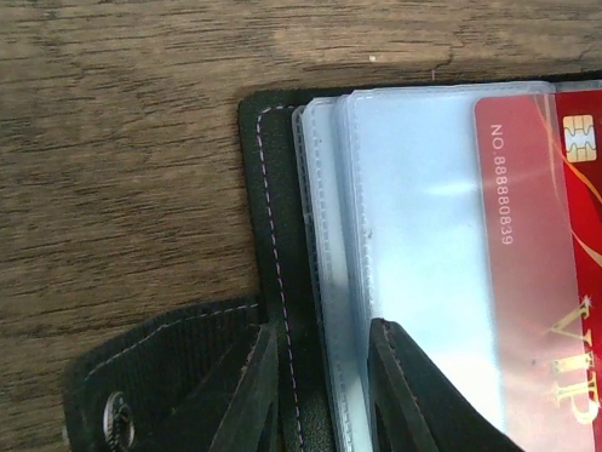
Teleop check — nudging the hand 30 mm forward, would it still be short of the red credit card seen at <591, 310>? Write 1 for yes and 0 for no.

0

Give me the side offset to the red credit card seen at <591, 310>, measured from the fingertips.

About 2.5 in to the right, I think.

